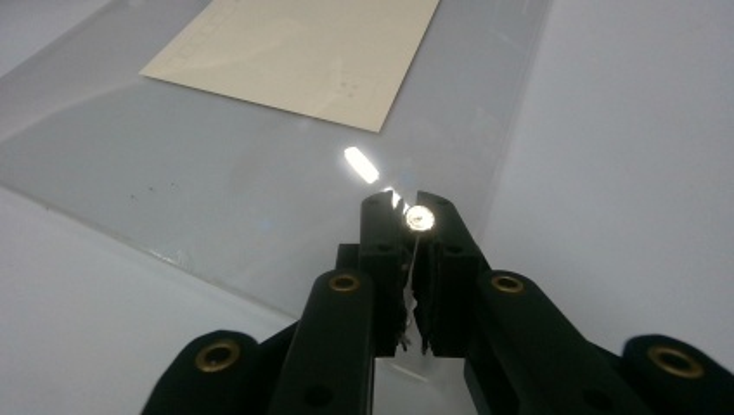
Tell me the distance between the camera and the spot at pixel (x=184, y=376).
about 5.4 cm
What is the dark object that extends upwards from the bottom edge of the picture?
It is a black mechanical gripper.
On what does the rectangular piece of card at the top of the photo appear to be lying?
A clear, glossy sheet
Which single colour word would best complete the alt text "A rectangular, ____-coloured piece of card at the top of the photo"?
Cream
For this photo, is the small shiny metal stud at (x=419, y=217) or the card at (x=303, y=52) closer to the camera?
the small shiny metal stud
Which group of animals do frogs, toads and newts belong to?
Amphibians
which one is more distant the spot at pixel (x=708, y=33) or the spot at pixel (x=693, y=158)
the spot at pixel (x=708, y=33)
